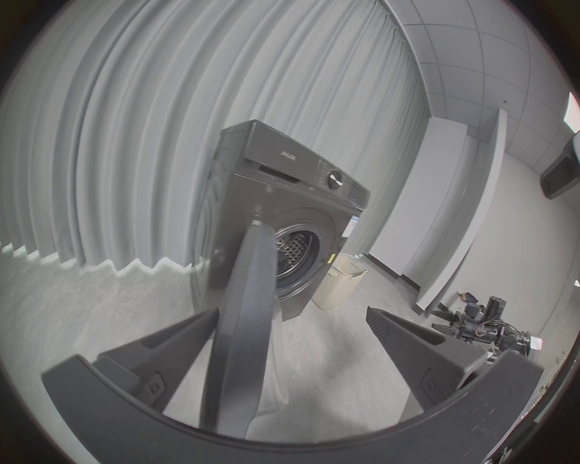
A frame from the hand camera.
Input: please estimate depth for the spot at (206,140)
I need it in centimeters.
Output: 61.4 centimeters from the camera.
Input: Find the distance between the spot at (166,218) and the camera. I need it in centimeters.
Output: 71.6 centimeters.
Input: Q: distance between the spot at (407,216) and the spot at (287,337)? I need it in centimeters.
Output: My estimate is 259.8 centimeters.
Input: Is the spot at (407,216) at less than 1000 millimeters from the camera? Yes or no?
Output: no
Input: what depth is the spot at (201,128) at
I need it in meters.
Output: 0.585 meters or so.
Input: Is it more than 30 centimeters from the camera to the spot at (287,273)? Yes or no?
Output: yes
